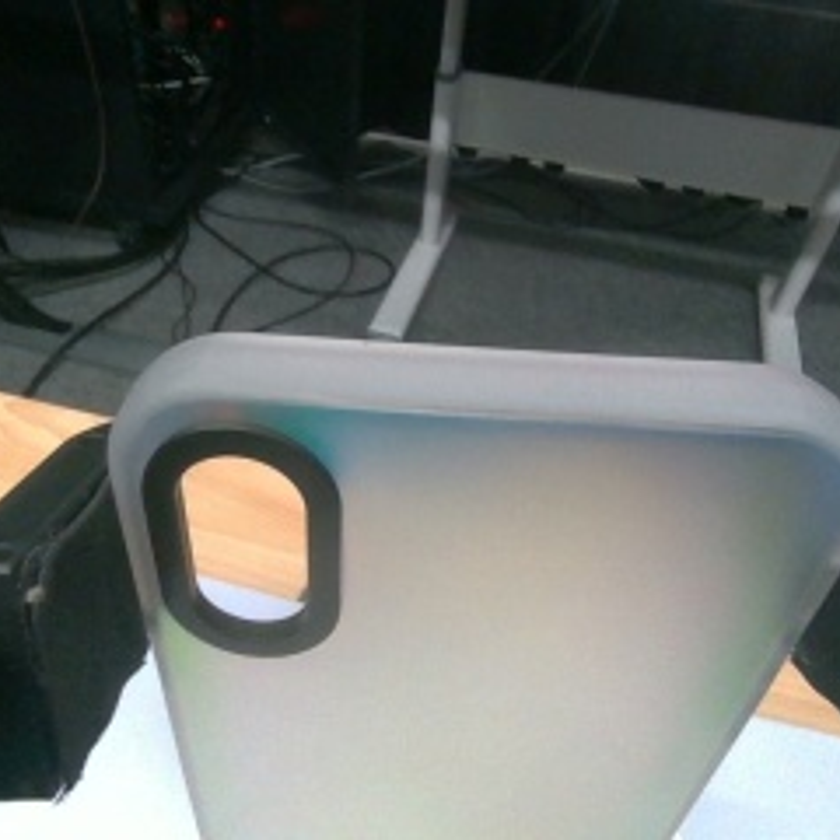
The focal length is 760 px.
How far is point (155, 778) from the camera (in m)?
0.284
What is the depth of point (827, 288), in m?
1.714
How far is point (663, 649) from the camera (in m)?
0.077
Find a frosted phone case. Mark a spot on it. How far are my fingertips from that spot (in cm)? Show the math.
Where the fingertips would meet: at (440, 463), depth ≈ 11.2 cm
Frosted phone case: at (495, 614), depth ≈ 7.5 cm
Forward = object depth − fingertip depth = 7.5 − 11.2 = -3.7 cm
Right of the fingertips ≈ 0.2 cm
Down from the fingertips ≈ 1.3 cm
Distance = √(forward² + right² + down²) = √((-3.7)² + 0.2² + 1.3²) = 3.9 cm
